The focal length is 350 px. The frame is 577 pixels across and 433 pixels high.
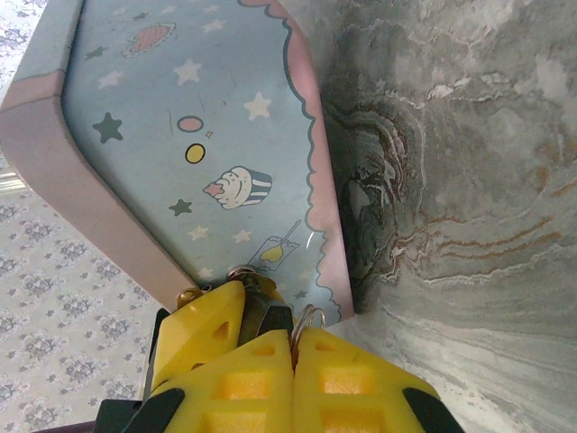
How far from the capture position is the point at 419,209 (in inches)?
4.75

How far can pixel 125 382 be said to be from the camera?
24.66 inches

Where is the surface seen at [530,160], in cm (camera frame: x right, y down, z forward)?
(5.2, -1.2, 7.6)

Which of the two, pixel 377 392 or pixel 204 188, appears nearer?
pixel 377 392

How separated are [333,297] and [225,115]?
107 millimetres

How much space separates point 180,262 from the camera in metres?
0.118

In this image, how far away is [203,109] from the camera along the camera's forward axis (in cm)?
8.9

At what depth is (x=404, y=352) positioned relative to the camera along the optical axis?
0.155 metres

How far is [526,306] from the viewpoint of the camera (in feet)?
0.279

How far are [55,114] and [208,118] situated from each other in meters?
0.034

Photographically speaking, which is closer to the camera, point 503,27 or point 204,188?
point 503,27

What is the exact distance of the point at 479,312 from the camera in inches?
4.02

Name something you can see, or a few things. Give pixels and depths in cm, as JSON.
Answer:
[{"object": "bare marble table", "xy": [469, 180], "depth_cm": 9.5}, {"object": "light-blue tin", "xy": [179, 135], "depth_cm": 9.0}, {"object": "padlock", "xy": [270, 316], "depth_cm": 11.6}]

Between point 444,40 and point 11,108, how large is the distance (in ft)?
0.352

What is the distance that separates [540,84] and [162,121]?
84mm

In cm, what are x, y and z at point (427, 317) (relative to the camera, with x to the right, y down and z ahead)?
(5.1, 3.8, 13.0)

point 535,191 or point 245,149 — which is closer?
point 535,191

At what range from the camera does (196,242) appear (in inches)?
4.55
